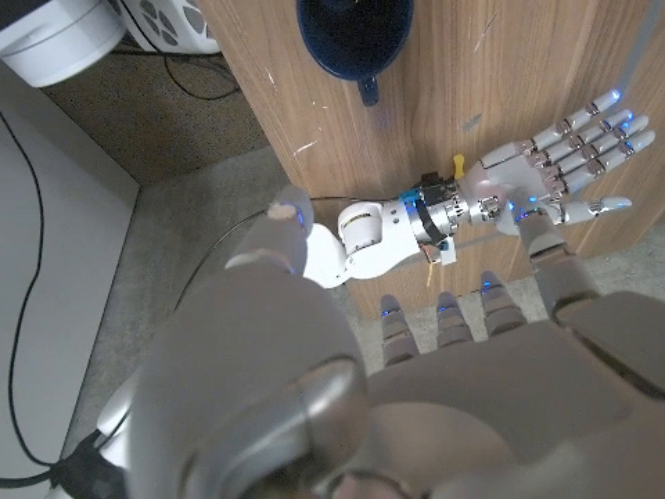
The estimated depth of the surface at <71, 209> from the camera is 120.0 cm.
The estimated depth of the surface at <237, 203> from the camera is 130.7 cm.
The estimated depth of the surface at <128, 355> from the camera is 105.9 cm.
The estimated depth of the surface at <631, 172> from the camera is 51.1 cm.
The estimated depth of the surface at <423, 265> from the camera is 65.5 cm.
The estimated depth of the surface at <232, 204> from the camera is 131.2 cm.
